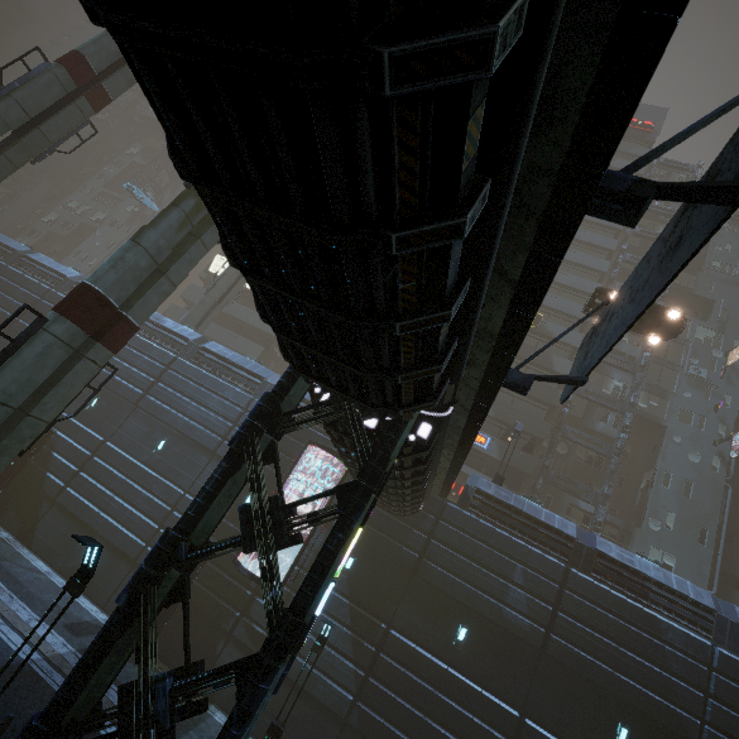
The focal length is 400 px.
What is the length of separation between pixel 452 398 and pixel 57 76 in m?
21.5

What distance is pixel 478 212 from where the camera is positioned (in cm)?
356

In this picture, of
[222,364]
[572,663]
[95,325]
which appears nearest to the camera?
[95,325]

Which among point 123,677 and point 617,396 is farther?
point 617,396

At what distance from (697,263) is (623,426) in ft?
81.4

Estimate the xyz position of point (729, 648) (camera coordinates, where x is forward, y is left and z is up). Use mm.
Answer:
(16865, -15018, -11604)

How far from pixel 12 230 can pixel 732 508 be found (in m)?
83.4

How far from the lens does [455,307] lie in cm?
456

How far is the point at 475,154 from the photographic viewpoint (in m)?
3.18

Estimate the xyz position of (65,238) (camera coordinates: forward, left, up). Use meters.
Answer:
(52.29, 38.99, 16.93)

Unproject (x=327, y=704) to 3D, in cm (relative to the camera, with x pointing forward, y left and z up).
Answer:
(1697, 167, -1364)

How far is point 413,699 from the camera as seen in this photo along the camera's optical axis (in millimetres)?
16772

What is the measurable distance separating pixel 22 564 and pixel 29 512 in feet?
11.6

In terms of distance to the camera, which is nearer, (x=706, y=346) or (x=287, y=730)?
(x=287, y=730)

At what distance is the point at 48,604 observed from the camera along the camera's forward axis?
685 inches

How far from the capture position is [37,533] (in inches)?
840

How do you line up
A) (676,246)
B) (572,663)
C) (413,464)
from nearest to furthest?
(676,246) → (413,464) → (572,663)

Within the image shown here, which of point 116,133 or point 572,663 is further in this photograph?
point 116,133

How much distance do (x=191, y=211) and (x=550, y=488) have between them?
3098 cm

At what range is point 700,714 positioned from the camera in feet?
51.7

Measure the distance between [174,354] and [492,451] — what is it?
23.2 metres

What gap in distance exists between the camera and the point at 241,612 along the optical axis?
1892 cm

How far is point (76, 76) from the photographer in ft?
58.0
